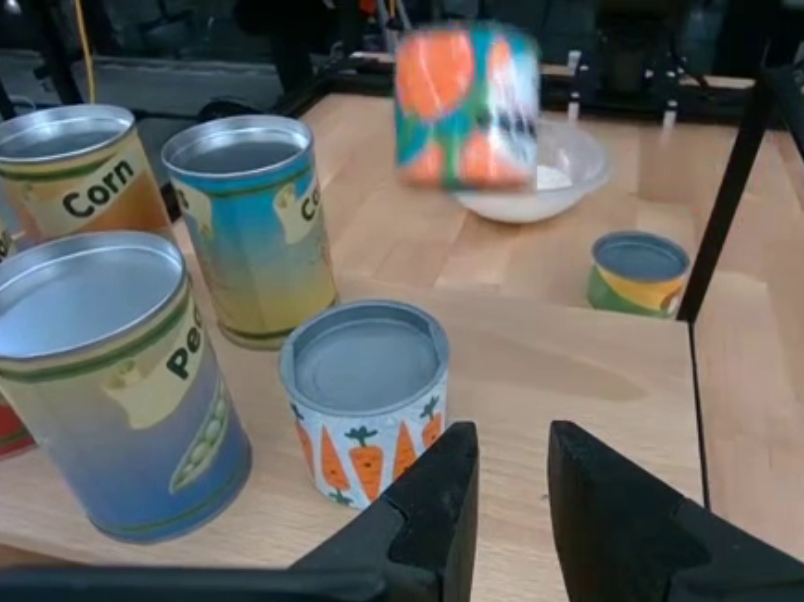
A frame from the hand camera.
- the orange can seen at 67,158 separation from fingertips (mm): 261
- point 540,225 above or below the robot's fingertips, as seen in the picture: above
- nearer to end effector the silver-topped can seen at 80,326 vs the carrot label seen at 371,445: carrot label
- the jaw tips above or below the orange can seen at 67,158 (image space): below
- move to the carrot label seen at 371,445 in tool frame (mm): 39 to the left; 51 down; 87 forward
